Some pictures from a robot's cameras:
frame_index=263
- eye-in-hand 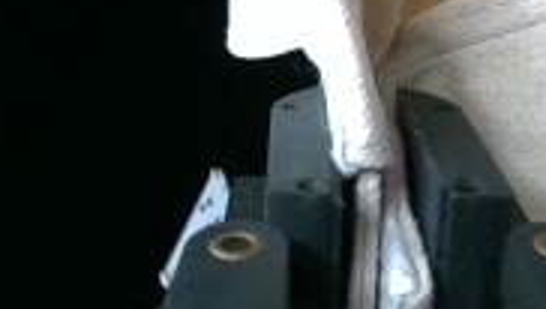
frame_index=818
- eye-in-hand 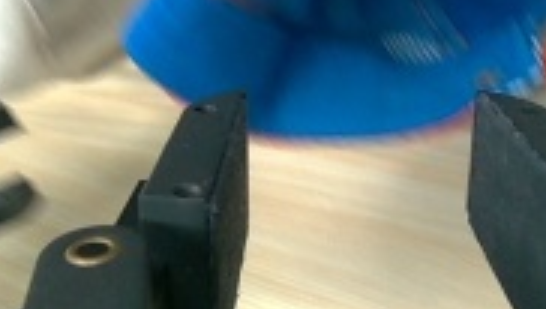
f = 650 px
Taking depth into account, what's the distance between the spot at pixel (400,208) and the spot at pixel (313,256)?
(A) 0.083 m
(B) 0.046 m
(B) 0.046 m
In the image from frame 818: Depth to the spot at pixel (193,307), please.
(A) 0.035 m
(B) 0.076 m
(B) 0.076 m
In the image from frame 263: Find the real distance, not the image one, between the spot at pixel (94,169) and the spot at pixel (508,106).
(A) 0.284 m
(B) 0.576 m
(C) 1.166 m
(C) 1.166 m
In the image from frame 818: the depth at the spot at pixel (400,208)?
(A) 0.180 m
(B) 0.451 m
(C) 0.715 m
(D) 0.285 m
(D) 0.285 m
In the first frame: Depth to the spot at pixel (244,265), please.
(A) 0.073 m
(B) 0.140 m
(A) 0.073 m
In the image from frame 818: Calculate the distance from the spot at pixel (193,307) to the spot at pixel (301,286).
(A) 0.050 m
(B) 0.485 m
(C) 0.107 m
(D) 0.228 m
(D) 0.228 m
